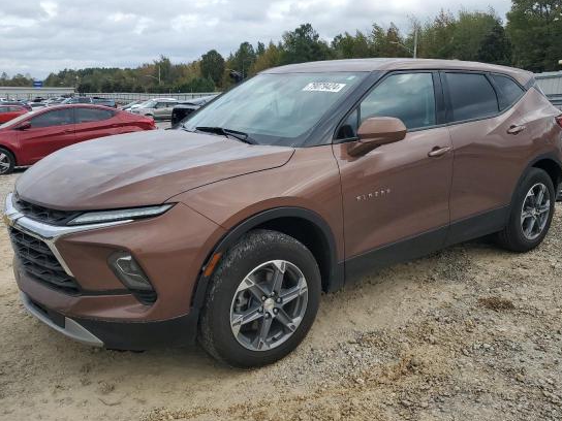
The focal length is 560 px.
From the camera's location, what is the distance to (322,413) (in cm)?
287

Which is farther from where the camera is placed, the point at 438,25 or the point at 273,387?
the point at 438,25

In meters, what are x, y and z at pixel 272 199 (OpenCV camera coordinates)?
(-0.05, -0.06, 3.11)

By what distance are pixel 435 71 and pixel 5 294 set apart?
3.74 metres

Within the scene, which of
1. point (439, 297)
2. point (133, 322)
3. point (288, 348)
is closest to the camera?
point (133, 322)

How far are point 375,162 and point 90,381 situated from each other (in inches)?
84.6

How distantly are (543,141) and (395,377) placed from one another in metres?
2.89

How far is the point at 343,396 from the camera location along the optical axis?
300 cm

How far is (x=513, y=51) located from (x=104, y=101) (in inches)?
1604

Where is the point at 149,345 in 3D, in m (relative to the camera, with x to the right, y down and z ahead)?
(-0.67, 0.69, 2.90)

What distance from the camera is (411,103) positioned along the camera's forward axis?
403 centimetres

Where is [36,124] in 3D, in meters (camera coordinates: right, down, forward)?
(-5.03, -1.78, 11.73)

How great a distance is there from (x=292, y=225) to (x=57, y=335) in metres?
1.73

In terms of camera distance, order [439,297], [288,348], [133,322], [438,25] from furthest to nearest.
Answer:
1. [438,25]
2. [439,297]
3. [288,348]
4. [133,322]

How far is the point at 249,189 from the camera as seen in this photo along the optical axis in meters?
3.06

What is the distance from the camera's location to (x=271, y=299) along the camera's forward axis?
3.17 meters

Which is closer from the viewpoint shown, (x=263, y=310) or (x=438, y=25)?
(x=263, y=310)

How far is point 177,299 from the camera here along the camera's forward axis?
286 cm

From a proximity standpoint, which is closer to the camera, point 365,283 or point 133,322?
point 133,322

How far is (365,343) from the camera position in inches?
141

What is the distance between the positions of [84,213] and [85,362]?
108cm

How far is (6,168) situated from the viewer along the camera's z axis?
11.6 meters

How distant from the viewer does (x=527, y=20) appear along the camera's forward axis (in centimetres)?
5432
